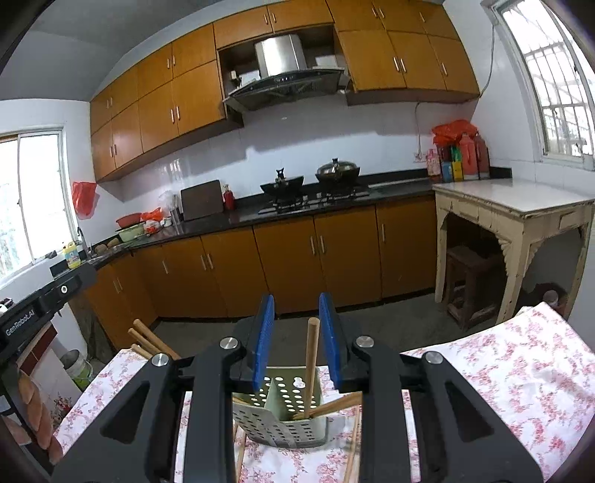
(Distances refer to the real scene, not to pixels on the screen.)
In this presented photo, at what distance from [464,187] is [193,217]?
6.910 ft

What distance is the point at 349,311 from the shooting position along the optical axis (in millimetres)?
1542

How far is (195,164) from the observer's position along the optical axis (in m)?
1.892

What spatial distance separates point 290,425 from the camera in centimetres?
21.8

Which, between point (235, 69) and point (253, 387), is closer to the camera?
point (253, 387)

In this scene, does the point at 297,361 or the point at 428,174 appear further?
the point at 428,174

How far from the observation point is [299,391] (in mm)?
265

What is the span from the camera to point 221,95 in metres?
1.339

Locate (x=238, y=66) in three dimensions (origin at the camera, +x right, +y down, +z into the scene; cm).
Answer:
(-52.6, -155.7, 155.6)

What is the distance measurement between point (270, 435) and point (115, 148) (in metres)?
2.389

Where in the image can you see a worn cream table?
[513, 208]

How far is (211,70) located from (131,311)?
1.986 m

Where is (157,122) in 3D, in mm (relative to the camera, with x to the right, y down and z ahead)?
(-1129, -969, 1422)

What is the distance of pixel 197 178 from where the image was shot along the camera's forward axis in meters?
1.926

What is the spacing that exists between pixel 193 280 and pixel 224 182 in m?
0.891

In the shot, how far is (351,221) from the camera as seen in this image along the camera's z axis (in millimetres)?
1344

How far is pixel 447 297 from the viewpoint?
1.196m

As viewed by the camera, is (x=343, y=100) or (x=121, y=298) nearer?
(x=121, y=298)
